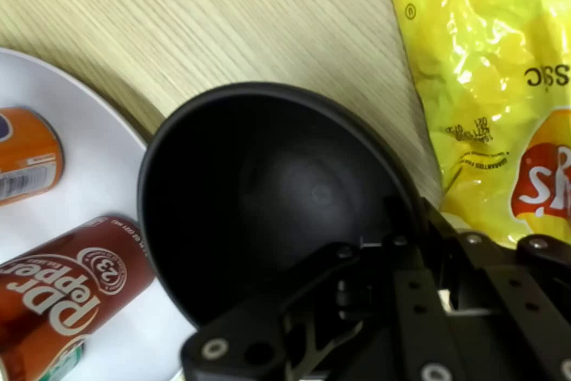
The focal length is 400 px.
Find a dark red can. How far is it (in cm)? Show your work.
Position in the image: (62, 287)
Edge pixels: (35, 248), (80, 341)
Size in pixels = sqrt((80 - 35)^2 + (341 - 248)^2) = 103 px
Physical size: about 5.4 cm
Depth = focal length * physical size / size in pixels = 400 * 5.4 / 103 = 21.0 cm
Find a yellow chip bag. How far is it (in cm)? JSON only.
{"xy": [544, 64], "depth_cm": 13.9}
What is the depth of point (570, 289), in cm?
11.2
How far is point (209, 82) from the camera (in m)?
0.219
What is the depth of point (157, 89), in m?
0.228
